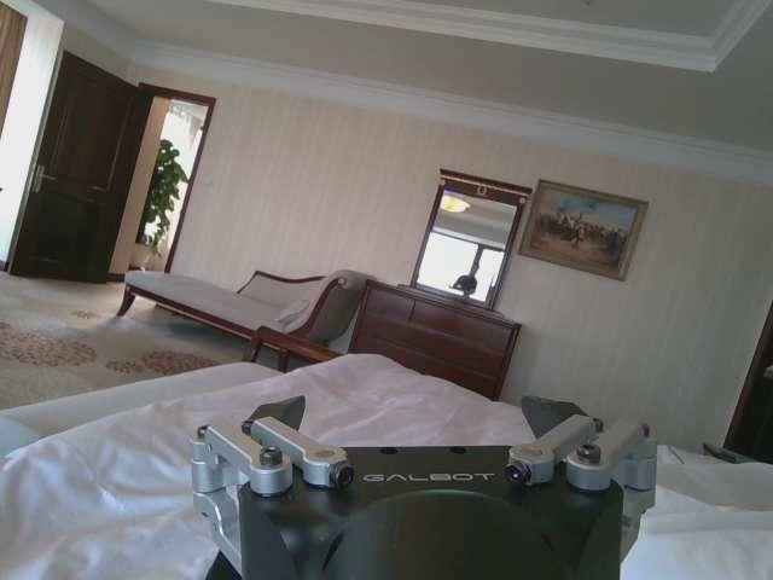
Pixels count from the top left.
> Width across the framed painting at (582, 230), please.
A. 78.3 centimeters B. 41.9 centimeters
A
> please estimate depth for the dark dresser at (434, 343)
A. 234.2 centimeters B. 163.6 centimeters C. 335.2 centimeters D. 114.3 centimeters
C
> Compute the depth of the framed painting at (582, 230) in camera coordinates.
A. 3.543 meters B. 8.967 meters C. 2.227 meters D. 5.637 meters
A
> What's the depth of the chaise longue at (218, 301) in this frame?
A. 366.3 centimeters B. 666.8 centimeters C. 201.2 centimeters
A
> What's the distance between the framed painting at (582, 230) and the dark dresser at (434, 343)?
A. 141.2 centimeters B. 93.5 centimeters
A
